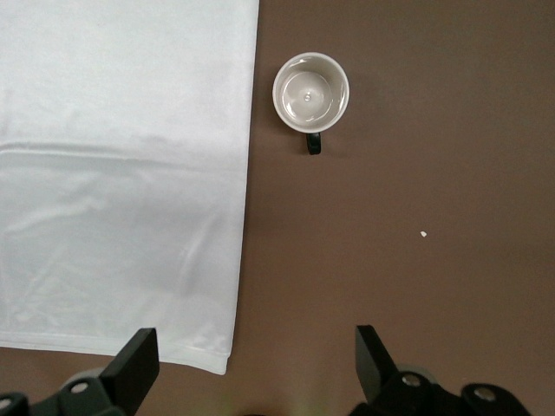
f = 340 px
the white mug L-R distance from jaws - right by 60 mm
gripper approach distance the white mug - 348 mm
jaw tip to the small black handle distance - 360 mm
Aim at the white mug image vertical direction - up
